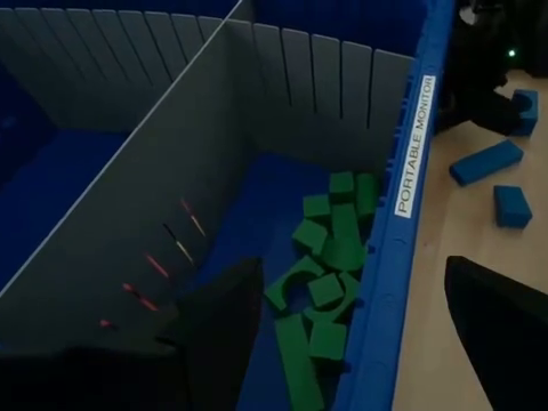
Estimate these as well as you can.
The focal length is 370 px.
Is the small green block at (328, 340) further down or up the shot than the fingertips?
Down.
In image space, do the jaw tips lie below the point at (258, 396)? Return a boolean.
False.
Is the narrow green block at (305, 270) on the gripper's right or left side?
Left.
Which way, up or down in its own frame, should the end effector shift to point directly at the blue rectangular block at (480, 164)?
Down.
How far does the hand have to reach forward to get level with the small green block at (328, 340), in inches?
Around 6.3 in.
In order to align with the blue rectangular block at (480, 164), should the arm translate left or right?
Right.
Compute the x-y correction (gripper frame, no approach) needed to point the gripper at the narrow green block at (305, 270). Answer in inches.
Left: 1.2 in and down: 5.4 in.
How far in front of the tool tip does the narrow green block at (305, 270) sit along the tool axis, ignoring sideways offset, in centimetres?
Around 24.6 cm.
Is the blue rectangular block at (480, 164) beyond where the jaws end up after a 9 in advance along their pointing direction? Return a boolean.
True
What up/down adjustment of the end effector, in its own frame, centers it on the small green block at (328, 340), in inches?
Down: 6.2 in.
